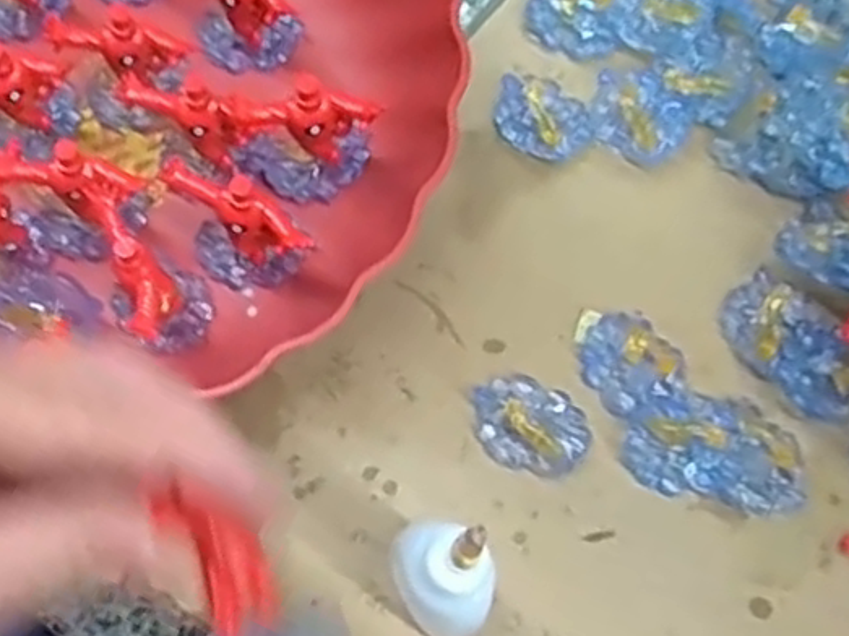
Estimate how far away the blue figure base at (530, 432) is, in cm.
32.3
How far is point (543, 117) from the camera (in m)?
0.36
